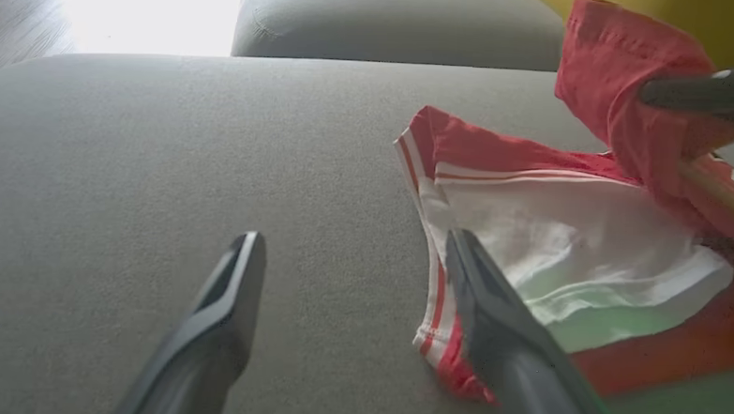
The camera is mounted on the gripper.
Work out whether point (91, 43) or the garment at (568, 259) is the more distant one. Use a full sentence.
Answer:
Out of point (91, 43) and the garment at (568, 259), the one further from the camera is point (91, 43).
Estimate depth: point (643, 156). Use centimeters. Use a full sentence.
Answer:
Point (643, 156) is at a depth of 22.6 centimeters.
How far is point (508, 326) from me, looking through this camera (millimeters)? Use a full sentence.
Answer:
The z-distance from the camera to point (508, 326) is 79 millimeters.
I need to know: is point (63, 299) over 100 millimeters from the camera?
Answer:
yes
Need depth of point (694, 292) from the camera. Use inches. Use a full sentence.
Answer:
From the lens, point (694, 292) is about 9.3 inches away.
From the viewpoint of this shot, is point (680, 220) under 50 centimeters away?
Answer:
yes
